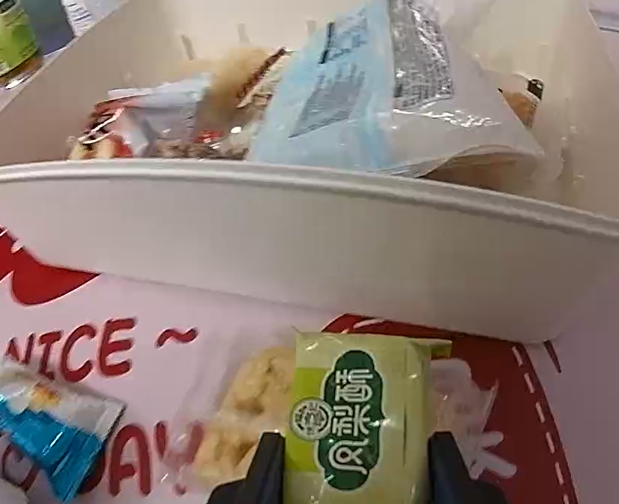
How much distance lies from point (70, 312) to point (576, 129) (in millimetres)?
283

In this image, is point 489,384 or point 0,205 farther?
point 0,205

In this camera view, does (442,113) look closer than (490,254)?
No

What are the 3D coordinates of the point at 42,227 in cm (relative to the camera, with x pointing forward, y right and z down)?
(20.4, -13.5, -1.7)

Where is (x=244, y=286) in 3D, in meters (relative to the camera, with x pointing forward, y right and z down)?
(0.199, -0.028, 0.014)

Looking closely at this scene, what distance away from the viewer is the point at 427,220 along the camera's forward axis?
129 mm

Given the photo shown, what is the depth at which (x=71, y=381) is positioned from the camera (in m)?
0.199

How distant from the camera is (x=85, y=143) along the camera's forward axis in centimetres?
23.8

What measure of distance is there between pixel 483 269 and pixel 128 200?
0.420 ft

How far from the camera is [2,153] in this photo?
0.220m

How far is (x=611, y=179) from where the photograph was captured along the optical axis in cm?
15.0

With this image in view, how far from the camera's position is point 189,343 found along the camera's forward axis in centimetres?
20.2

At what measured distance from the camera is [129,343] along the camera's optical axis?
0.679 ft

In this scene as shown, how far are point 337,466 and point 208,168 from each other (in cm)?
9.4

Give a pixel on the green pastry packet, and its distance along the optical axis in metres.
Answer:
[355,447], 0.102 metres

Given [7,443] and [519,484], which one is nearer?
[519,484]

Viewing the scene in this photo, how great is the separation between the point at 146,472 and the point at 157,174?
11.8 centimetres

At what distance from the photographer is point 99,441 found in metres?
0.172

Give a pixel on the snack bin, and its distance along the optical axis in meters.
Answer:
(325, 236), 0.151 meters
